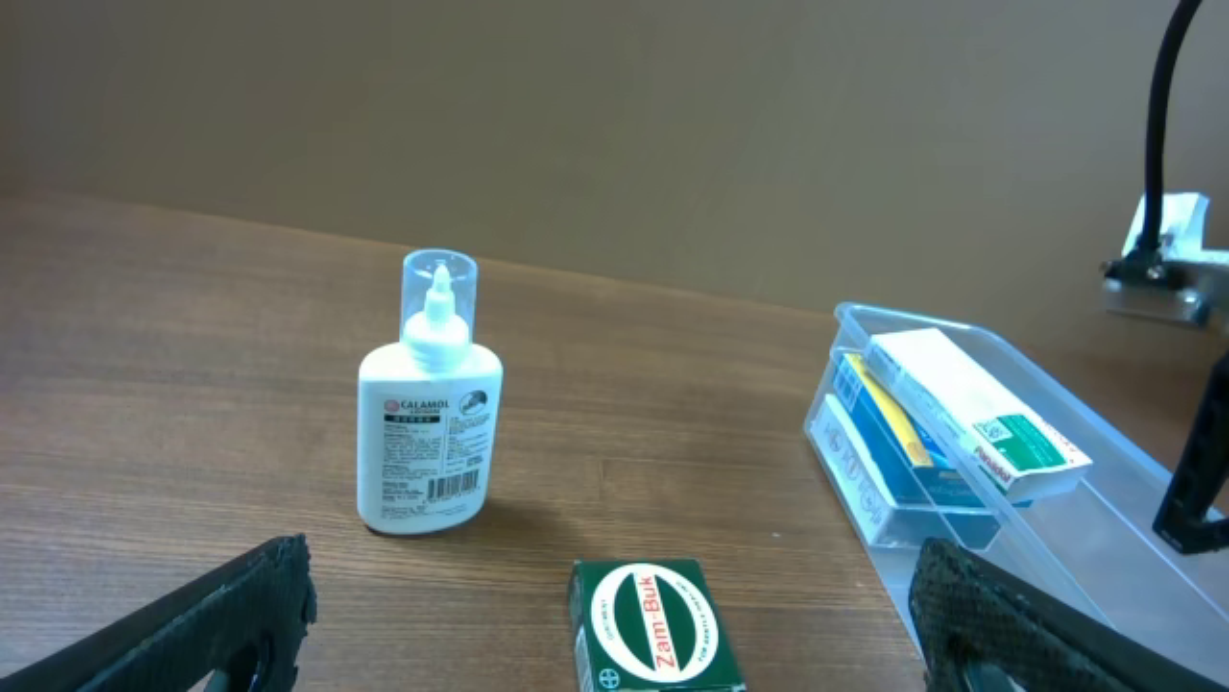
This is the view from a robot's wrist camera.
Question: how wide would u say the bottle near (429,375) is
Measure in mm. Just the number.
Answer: 60

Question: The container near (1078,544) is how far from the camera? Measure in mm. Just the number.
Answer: 369

